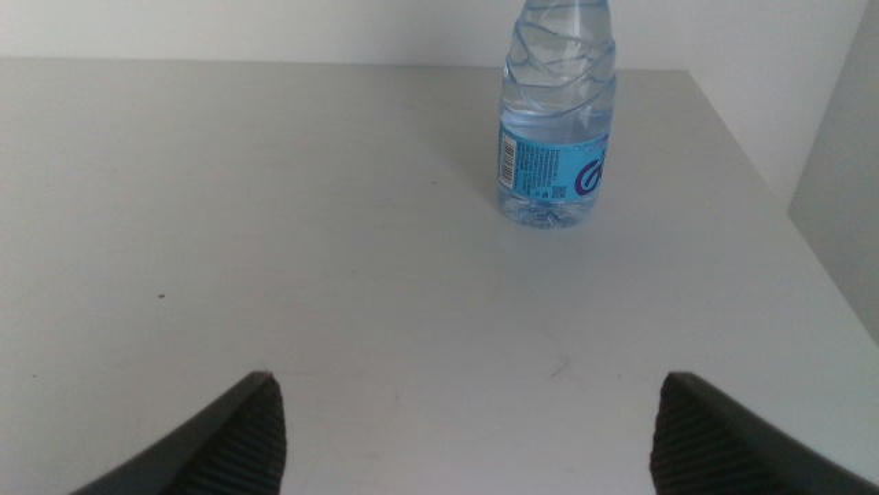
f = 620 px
What lateral offset do the fingertips have to make up to be aligned with the bottle seen at <559, 77>? Give it in centimetres.
=> My estimate is 5.7 cm right.
Still short of the bottle seen at <559, 77> after the jaws advance 11 cm straight ahead?
=> yep
Point the gripper at the bottle seen at <559, 77>: going by the camera picture, up or down?
=> Up, in the image.
